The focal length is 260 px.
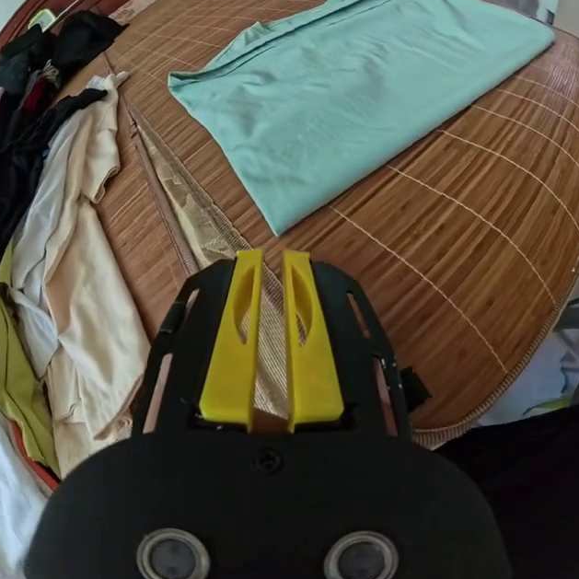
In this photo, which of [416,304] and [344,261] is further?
[344,261]

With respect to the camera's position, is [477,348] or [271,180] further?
[271,180]

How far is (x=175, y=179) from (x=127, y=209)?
4.17 inches

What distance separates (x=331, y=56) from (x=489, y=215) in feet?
1.245

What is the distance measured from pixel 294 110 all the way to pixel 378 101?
12.2cm

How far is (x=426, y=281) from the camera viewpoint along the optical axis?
0.205m

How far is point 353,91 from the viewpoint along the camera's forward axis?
302 mm

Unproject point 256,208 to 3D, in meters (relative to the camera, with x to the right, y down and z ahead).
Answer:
(-0.039, -0.097, 0.299)

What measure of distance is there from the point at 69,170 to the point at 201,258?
0.450 m

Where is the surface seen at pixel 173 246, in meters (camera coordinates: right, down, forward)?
(-0.155, -0.056, 0.323)

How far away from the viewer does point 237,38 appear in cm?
41.5

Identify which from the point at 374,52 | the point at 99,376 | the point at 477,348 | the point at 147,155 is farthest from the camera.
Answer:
the point at 147,155

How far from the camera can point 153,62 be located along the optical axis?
548 millimetres

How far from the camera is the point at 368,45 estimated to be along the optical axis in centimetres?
32.5

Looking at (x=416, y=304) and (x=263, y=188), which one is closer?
(x=416, y=304)

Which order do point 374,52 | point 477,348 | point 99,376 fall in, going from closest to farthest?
1. point 477,348
2. point 99,376
3. point 374,52

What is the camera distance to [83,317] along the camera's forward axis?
1.030 feet

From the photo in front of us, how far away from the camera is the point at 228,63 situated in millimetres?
390

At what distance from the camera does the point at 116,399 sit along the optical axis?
0.246 metres

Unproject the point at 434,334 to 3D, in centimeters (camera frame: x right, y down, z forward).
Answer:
(11.8, 3.9, 19.3)

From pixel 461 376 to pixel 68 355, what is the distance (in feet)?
1.661

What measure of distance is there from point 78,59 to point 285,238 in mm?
1982

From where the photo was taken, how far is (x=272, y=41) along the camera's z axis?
1.250 feet
